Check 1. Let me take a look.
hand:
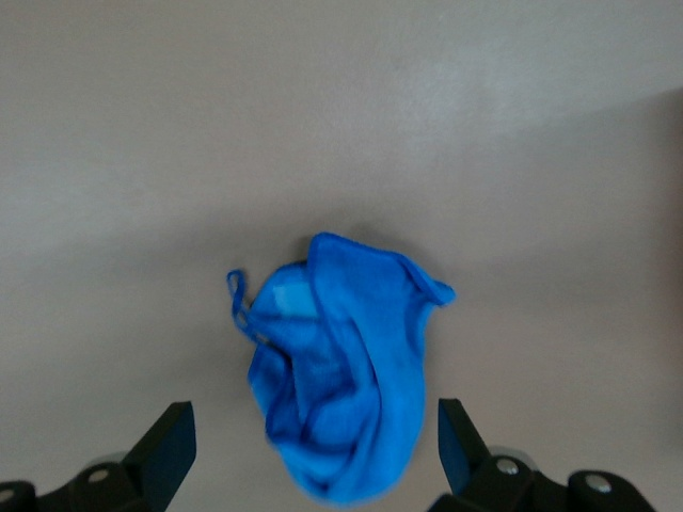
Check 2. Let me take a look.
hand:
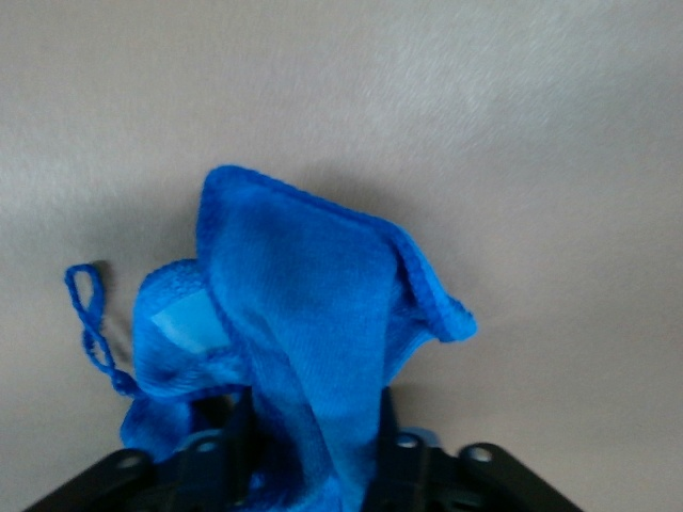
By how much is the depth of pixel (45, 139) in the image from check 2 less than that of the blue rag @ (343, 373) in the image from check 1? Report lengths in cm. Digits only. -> 13.7
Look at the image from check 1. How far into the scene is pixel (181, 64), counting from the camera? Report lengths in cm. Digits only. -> 24.2
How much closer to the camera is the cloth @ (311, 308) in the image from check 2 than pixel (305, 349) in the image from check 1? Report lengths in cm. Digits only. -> 15.6
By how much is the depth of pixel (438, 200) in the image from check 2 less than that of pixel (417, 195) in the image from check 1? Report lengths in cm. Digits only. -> 12.4
